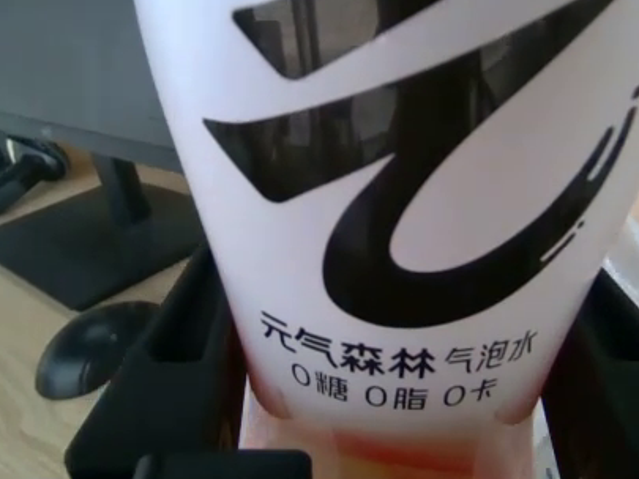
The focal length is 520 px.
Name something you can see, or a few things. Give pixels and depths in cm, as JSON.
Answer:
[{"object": "bottle", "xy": [414, 181], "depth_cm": 5.4}]

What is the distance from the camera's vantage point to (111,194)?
0.53 m

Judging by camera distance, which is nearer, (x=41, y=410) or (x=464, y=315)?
(x=464, y=315)

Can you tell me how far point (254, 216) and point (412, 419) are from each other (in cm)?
4.0

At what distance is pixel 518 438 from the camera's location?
90 millimetres

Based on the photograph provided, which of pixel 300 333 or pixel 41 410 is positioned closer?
pixel 300 333

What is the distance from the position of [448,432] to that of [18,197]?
692 mm

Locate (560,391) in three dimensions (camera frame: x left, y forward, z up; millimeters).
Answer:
(-42, 88, -27)

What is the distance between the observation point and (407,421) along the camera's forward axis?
0.08m

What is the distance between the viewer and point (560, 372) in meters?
0.09

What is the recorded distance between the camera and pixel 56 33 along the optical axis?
0.45 m

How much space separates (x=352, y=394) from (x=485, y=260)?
0.099 feet

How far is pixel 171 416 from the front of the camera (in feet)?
0.24

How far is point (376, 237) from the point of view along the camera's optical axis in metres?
0.06

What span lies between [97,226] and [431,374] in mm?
533

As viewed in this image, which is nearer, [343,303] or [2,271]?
[343,303]

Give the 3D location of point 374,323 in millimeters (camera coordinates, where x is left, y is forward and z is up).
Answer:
(-7, 66, -11)

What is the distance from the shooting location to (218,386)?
0.259 ft
